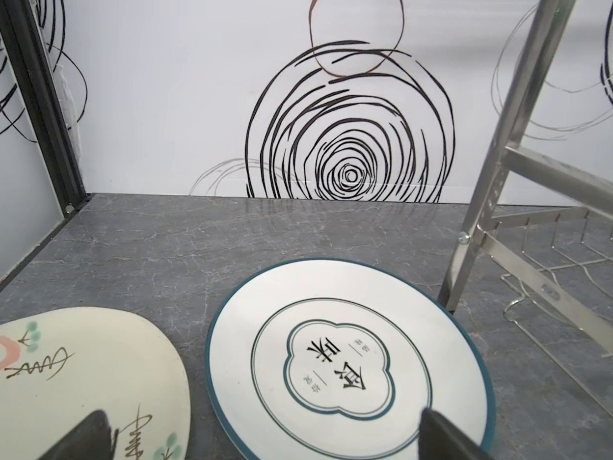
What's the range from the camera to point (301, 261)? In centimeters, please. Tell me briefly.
Looking through the camera, point (301, 261) is about 32.8 cm away.
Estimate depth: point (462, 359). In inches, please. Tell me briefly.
From where the picture was taken, point (462, 359) is about 10.0 in away.
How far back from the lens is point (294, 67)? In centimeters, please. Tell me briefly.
The camera sees point (294, 67) at a depth of 45.7 cm.
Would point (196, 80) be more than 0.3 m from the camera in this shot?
yes
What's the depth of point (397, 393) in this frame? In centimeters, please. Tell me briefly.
The distance from the camera to point (397, 393) is 23.9 cm.
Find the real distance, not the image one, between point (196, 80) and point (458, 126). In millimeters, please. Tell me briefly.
Point (196, 80) and point (458, 126) are 382 mm apart.
